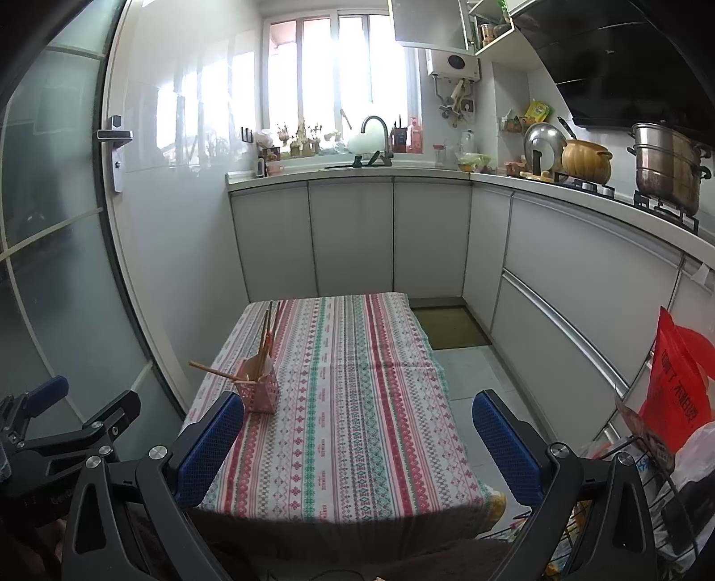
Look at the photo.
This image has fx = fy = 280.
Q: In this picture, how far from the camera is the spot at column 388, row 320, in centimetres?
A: 88.5 centimetres.
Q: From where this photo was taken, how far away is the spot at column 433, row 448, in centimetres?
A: 47.4 centimetres.
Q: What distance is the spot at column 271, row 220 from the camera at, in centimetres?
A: 127.0 centimetres.
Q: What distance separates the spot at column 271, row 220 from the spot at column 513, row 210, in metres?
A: 1.102 metres.
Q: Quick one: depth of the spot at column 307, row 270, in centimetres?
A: 141.6 centimetres.
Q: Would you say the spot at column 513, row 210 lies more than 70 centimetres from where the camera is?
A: Yes.
